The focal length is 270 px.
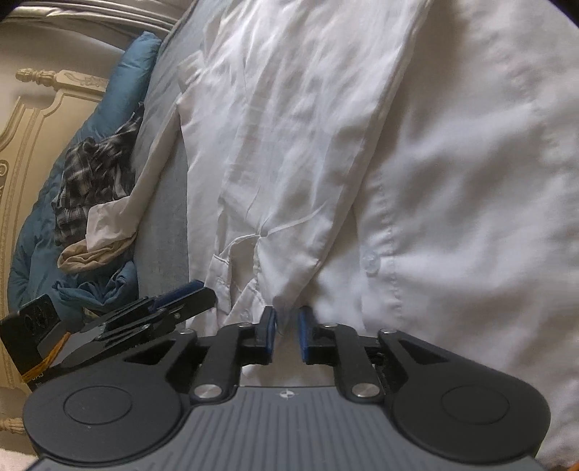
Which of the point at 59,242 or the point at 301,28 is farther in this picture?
the point at 59,242

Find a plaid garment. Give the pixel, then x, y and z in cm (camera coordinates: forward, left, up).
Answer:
(94, 170), at (53.1, 48.2, 19.9)

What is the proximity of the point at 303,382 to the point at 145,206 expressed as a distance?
42.4cm

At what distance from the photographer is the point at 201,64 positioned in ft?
1.077

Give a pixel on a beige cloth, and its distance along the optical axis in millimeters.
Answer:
(90,258), 455 millimeters

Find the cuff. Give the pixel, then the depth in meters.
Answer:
(222,282), 0.219 meters

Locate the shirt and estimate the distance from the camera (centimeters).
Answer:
[452, 180], 10.4 centimeters

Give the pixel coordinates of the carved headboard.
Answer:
[36, 112]

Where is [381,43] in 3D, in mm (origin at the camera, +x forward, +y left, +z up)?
(119, -56, 122)

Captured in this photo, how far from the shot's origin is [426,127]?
111 millimetres

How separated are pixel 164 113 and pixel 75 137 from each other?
70.7 centimetres

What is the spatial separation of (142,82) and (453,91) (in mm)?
986

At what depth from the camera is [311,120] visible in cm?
16.3

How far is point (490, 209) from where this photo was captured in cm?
9.1

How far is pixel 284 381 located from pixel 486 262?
0.138 m

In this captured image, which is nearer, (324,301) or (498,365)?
(498,365)

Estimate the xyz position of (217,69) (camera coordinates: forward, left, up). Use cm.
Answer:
(28.0, 8.9, 22.8)

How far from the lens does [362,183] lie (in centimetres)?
13.8

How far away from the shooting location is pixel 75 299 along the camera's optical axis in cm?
39.0

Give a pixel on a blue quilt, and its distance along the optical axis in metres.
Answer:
(108, 108), 0.664 metres

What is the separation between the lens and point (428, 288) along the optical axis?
4.33 inches

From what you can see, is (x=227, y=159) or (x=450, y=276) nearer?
(x=450, y=276)

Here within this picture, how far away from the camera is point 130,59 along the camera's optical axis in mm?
720
